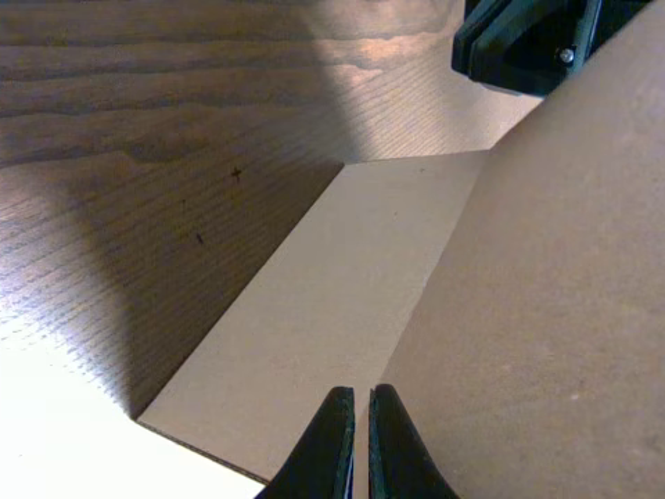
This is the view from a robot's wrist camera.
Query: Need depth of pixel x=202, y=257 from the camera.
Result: Approx. 212 millimetres.
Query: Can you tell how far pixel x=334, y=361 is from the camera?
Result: Approx. 161 millimetres.
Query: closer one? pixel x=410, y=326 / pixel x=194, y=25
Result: Pixel x=410, y=326.
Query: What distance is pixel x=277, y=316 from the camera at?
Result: Approx. 198 millimetres.
